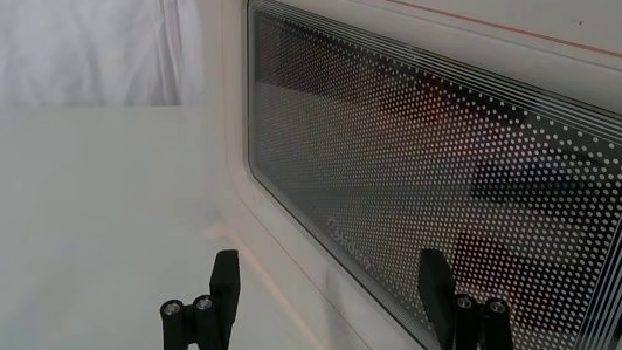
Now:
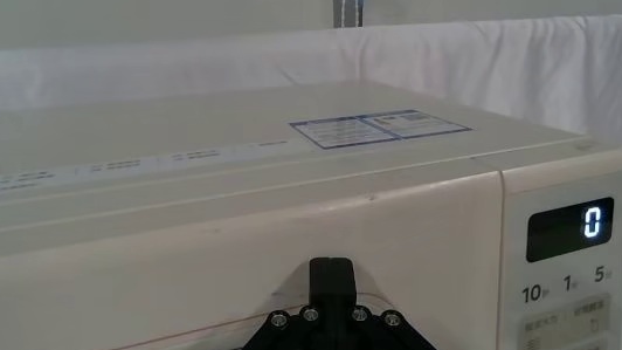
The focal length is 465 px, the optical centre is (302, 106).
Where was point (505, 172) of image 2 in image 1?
out of view
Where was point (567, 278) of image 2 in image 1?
out of view
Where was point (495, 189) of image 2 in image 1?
out of view
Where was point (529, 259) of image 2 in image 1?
out of view
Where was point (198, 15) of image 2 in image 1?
out of view
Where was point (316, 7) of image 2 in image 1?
out of view
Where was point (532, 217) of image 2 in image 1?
out of view
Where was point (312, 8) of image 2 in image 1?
out of view
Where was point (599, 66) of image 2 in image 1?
out of view
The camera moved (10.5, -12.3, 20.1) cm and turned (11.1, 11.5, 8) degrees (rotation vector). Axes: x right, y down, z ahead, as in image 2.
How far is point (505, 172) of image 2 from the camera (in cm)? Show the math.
Match in image 1: out of view, so can't triangulate
Depth: about 19.7 cm
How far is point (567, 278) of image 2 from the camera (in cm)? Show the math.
Match in image 1: out of view, so can't triangulate
Depth: about 21.7 cm
